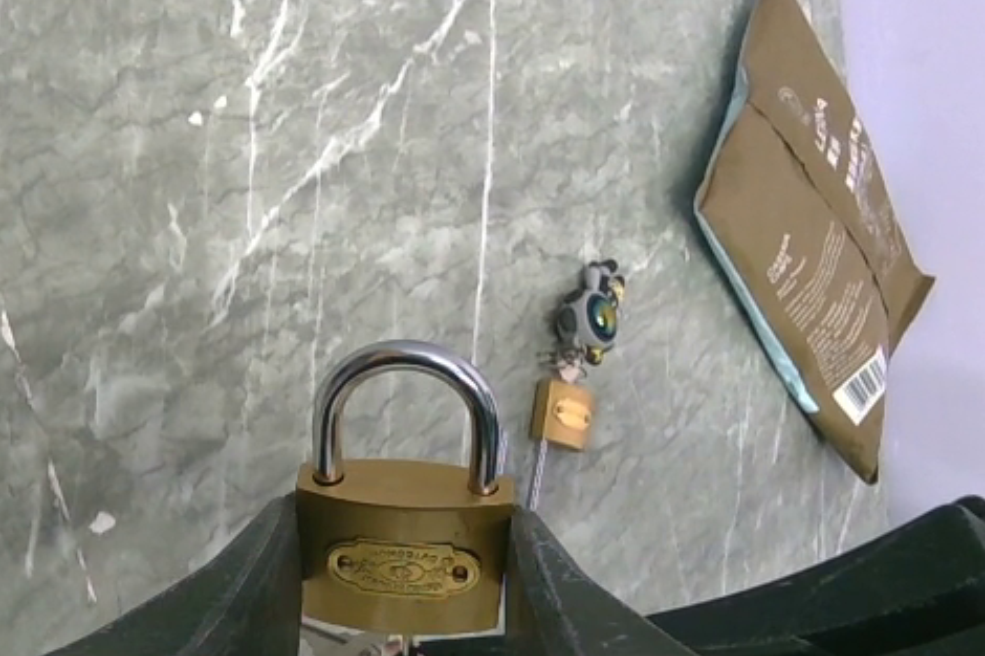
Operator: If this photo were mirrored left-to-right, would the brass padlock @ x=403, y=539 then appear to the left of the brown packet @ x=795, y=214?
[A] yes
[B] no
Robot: B
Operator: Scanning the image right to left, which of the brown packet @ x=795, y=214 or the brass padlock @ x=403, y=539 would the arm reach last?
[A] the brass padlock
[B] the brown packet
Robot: A
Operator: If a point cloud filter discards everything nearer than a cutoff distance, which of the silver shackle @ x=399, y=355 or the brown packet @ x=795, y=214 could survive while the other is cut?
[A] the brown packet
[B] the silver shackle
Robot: A
